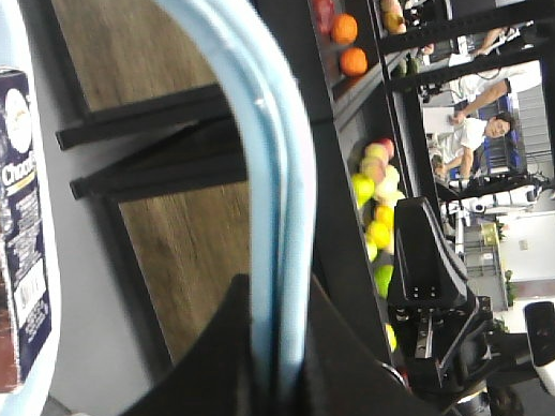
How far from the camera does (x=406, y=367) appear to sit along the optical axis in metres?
0.375

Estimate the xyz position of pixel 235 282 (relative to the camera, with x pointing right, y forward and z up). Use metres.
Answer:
(-0.009, 0.111, -0.016)

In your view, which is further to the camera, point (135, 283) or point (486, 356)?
point (135, 283)

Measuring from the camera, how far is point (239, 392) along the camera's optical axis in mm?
74

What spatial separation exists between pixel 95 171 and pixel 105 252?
0.224 m

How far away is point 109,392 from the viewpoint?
4.649 ft

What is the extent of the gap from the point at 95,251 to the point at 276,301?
142.1cm

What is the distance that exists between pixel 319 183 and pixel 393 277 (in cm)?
69.3

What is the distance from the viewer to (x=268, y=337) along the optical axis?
95 mm

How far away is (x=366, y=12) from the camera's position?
1.521m

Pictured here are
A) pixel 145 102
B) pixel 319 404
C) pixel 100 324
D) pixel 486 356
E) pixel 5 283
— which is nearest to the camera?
pixel 319 404

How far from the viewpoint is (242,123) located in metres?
0.085

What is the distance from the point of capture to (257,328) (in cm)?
9.2

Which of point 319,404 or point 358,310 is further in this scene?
point 358,310

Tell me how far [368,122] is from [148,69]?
2.538ft

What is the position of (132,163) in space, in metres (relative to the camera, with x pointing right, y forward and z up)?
(-0.369, 1.341, 0.113)

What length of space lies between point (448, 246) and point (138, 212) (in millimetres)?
1049

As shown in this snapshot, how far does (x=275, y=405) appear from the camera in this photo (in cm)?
9.2

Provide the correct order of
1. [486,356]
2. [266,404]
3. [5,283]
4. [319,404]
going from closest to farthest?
[319,404], [266,404], [5,283], [486,356]

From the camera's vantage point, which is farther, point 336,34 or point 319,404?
point 336,34

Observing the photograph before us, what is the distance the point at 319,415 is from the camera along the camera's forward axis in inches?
2.71

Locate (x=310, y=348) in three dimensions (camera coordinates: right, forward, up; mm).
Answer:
(5, 87, -23)

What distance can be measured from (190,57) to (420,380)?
93.2cm
